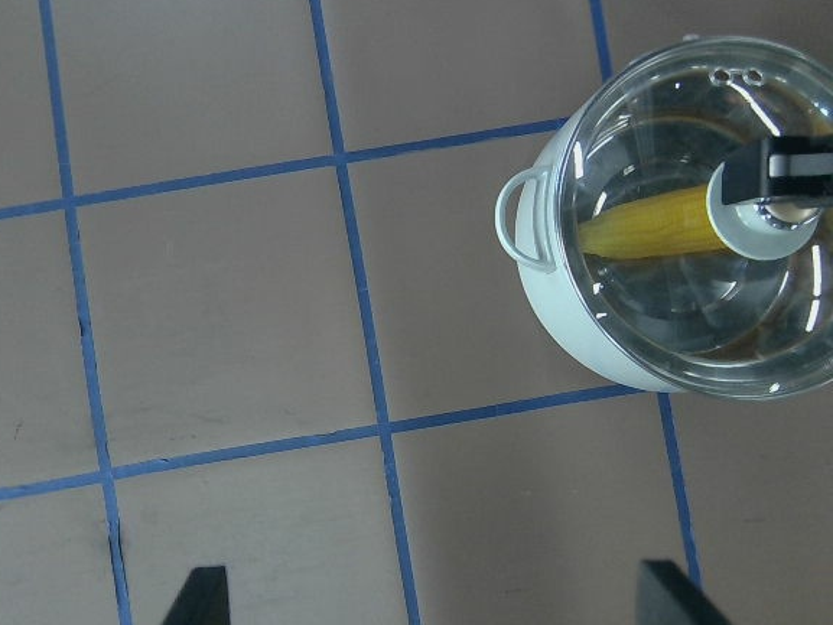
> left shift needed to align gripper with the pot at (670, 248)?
No.
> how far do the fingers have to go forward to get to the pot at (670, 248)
35.1 cm.
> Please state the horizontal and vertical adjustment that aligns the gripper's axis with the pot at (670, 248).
Right: 20.9 cm, up: 8.8 cm.
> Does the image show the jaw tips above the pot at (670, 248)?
No.
